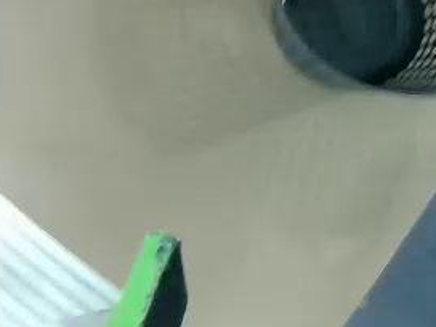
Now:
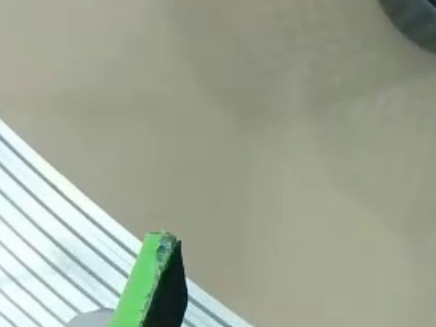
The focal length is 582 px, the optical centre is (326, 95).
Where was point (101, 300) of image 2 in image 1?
[38, 310]
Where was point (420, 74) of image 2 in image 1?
[313, 105]
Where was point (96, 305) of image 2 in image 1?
[33, 313]
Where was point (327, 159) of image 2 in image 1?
[232, 180]
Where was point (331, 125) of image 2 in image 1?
[235, 151]
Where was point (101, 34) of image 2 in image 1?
[34, 71]
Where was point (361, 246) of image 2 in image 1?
[264, 255]
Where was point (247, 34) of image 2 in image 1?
[161, 71]
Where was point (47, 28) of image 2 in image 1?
out of view
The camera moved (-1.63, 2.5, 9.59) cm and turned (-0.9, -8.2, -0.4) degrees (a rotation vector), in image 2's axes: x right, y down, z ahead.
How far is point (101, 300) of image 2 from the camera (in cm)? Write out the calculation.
Match in image 1: (38, 310)
Lens distortion: too large to triangulate
Estimated depth ≈ 73.0 cm
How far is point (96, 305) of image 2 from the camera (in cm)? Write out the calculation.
Match in image 1: (33, 313)
Lens distortion: too large to triangulate
Estimated depth ≈ 72.9 cm
